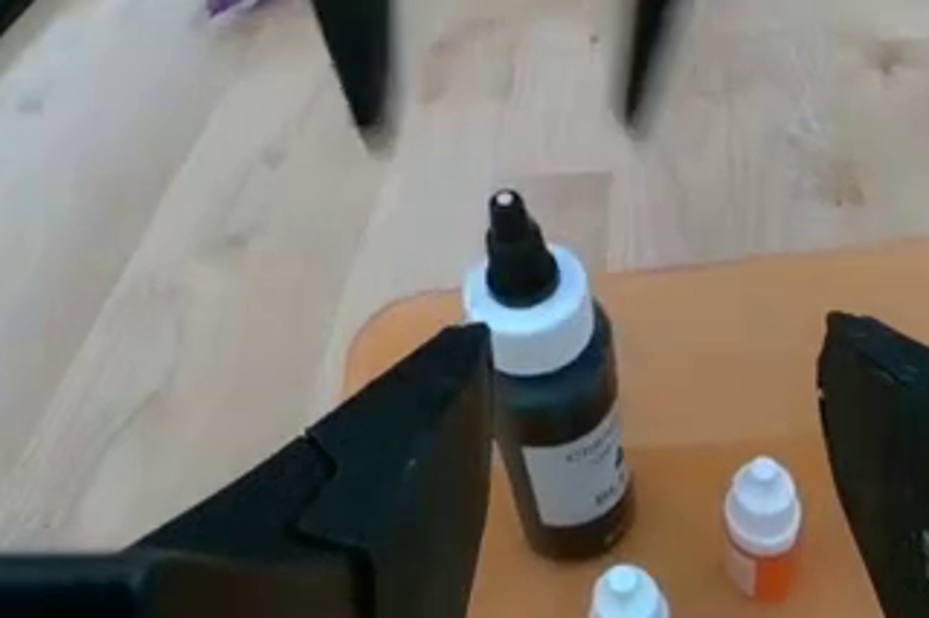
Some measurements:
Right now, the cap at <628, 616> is 12.0 cm from the gripper tips.
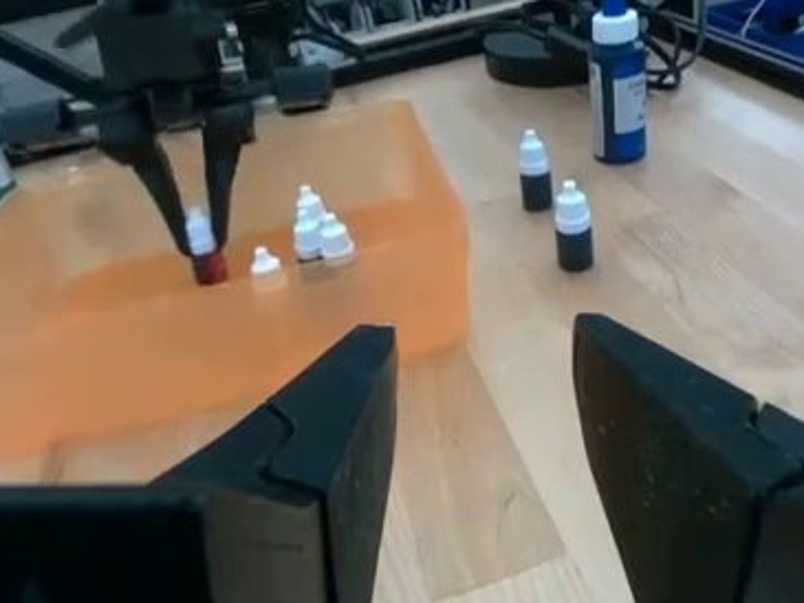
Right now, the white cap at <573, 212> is 25.8 cm from the gripper tips.
